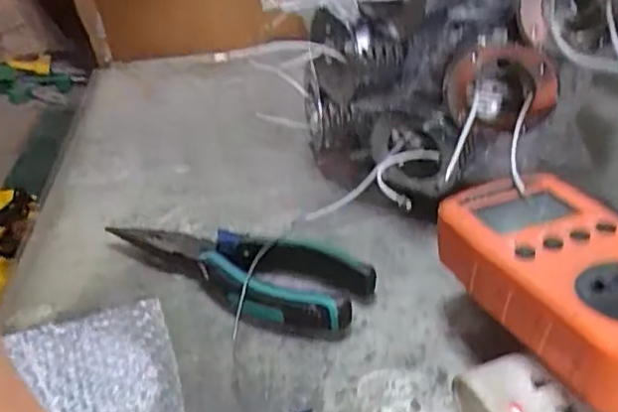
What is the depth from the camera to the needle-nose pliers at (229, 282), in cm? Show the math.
Edge pixels: (105, 230), (376, 274)
Real size parallel to the image plane ≈ 14.5 cm
Size in the image = √((376 - 105)² + (274 - 230)²) = 275 px
Focal length ≈ 640 px
Distance = focal length × real size / size in the image = 640 × 14.5 / 275 = 33.7 cm
